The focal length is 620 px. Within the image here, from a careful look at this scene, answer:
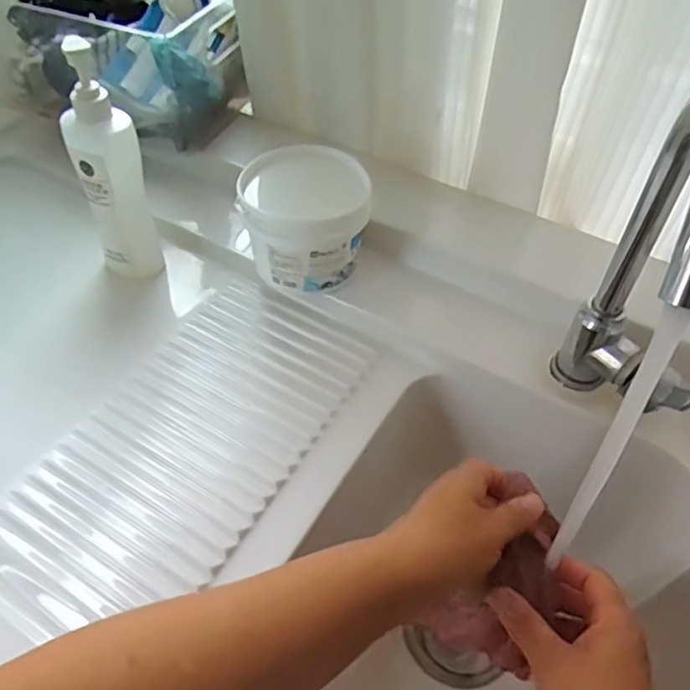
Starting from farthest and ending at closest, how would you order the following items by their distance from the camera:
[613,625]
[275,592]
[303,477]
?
[303,477] > [613,625] > [275,592]

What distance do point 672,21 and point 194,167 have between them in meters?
0.510

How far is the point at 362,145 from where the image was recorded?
2.399 feet

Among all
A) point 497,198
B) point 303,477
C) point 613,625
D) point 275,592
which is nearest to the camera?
point 275,592

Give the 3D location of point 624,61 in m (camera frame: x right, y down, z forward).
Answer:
(0.244, -0.248, 0.539)

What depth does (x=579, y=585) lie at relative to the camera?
1.305ft

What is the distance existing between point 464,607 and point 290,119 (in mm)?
594

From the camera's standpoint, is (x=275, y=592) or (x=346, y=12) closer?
(x=275, y=592)

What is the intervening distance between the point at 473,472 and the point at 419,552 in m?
0.080

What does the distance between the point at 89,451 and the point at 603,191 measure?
656 millimetres

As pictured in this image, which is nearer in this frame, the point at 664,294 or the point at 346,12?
the point at 664,294

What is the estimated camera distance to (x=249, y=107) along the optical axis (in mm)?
795

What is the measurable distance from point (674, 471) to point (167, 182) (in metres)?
0.635

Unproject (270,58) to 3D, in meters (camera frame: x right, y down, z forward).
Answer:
(-0.085, -0.327, 0.704)

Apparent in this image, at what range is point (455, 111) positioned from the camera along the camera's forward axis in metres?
0.634

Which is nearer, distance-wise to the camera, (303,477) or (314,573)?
(314,573)

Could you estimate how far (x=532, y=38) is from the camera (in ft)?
1.789

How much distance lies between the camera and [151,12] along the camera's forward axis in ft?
2.405

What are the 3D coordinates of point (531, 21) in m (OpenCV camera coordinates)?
(0.161, -0.280, 0.535)

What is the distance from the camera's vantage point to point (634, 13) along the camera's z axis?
51.6 cm

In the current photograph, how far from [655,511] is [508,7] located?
18.17 inches

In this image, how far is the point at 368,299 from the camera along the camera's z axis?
695 mm

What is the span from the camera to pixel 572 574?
1.326 ft
